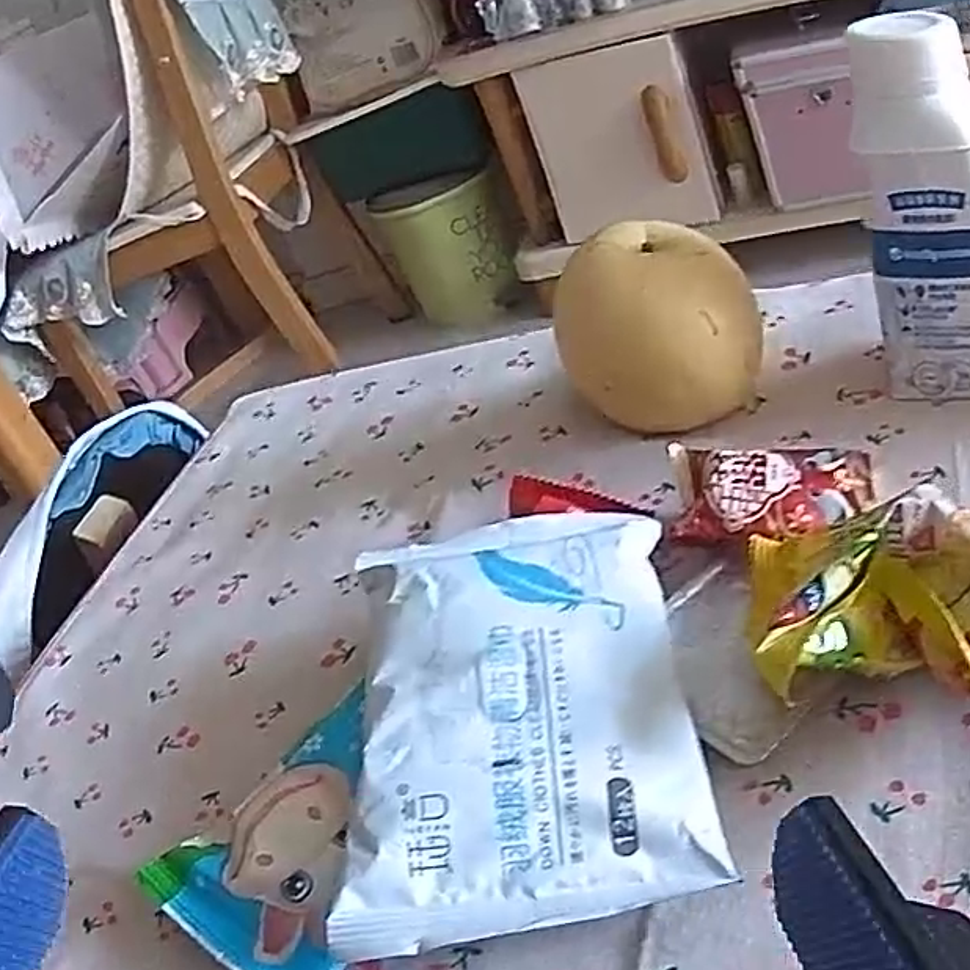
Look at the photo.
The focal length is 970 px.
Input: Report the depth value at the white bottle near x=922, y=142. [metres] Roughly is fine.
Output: About 0.26 m from the camera.
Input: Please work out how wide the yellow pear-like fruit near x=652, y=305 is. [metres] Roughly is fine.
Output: The yellow pear-like fruit near x=652, y=305: about 0.08 m.
